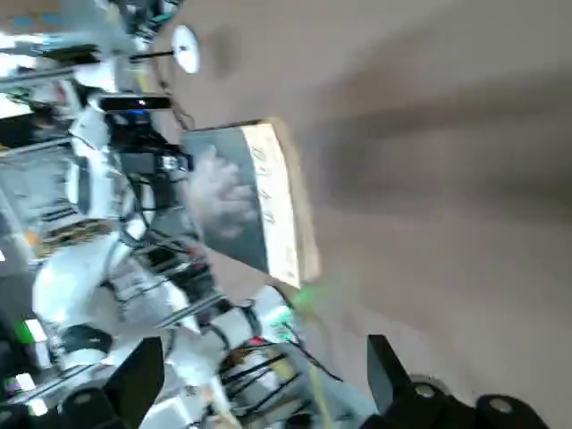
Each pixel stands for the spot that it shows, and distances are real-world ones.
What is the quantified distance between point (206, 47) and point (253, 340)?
36.38 inches

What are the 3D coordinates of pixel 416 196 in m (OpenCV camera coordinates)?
(0.221, -0.034, 0.591)

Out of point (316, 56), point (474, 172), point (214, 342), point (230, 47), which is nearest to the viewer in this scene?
point (474, 172)

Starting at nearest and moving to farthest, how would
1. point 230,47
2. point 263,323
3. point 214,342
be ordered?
point 230,47
point 214,342
point 263,323

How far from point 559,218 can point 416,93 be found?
0.846 ft

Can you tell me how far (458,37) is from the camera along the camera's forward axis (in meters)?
0.45

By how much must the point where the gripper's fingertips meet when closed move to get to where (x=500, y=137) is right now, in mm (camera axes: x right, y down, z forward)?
(289, -159, 297)

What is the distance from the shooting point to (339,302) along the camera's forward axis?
2.973 feet

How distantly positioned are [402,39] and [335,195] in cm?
33.9

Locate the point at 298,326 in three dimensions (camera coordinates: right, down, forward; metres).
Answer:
(0.036, 0.370, 1.156)

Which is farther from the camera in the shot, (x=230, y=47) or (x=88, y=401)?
(x=230, y=47)

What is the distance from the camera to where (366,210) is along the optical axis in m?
0.70

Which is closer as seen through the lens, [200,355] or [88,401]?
[88,401]

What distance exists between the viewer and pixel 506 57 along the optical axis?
0.41m

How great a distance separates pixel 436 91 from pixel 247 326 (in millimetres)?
883

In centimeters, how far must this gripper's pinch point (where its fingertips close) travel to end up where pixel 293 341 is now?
105.8

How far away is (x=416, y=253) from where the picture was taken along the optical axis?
2.087 ft

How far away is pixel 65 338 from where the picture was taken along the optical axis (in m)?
0.72

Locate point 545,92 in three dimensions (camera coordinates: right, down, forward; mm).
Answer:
(299, -143, 397)

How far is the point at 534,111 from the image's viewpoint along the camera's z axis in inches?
16.20

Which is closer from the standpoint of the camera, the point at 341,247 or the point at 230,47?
the point at 341,247

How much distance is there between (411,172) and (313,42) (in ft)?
1.03

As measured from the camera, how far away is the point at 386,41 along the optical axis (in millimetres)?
536

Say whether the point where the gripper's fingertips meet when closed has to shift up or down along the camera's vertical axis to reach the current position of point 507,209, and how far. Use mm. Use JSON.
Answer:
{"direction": "up", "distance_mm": 64}

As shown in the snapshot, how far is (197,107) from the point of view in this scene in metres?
1.18

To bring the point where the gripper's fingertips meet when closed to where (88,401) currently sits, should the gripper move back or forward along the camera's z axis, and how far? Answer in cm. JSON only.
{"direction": "back", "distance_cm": 5.7}

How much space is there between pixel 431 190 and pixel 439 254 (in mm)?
115
